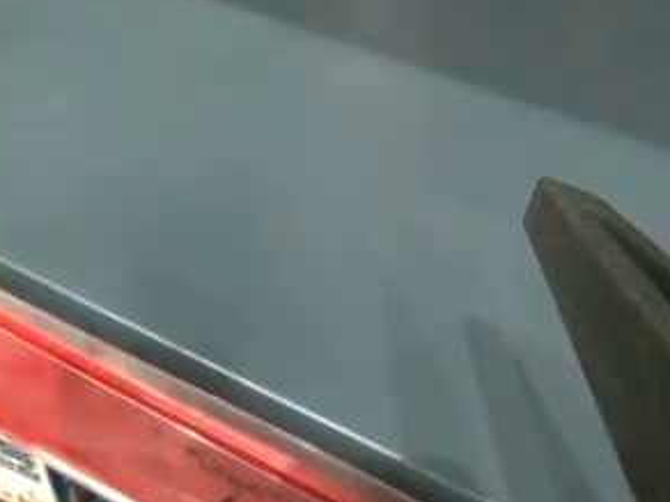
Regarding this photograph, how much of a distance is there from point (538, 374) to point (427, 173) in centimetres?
7.4

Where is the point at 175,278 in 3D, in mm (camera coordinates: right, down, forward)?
(-47, 8, 215)

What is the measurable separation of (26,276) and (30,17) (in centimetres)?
12.6

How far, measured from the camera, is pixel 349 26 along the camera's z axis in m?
0.29

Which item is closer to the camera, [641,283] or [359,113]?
[641,283]

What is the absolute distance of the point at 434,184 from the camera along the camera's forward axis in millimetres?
248

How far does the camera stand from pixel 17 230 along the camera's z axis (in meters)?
0.22

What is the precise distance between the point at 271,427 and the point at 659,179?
0.15m

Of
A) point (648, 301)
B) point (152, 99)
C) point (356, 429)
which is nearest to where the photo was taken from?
point (648, 301)

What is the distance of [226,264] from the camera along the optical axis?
0.721 ft

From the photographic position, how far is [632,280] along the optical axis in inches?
4.16

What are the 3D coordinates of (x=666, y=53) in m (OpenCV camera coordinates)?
(0.122, -0.075, 0.306)

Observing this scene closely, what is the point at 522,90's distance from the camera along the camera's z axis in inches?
11.06

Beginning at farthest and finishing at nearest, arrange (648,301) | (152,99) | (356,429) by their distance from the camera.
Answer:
(152,99)
(356,429)
(648,301)

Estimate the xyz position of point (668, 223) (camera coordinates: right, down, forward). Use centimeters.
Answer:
(10.0, -0.9, 25.3)

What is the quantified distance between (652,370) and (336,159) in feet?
0.53

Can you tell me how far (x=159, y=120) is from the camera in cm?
25.3

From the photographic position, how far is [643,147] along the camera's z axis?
0.893ft

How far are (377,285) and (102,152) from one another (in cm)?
10.1

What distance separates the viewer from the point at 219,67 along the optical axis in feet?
0.89

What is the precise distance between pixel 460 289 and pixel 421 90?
85mm

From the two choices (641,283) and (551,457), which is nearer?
(641,283)

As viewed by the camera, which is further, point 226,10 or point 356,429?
point 226,10
